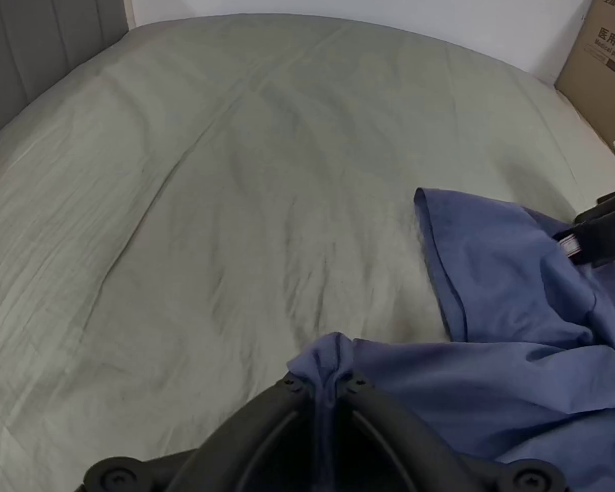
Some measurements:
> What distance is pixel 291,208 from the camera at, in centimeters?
Approximately 22.4 cm.
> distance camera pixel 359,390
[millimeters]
Approximately 82 mm.
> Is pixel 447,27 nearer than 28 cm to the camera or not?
No.
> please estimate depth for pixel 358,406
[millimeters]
Approximately 75 mm.
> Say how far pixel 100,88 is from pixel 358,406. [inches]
Approximately 22.6 in.
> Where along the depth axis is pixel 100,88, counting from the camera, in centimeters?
Approximately 36.5 cm.
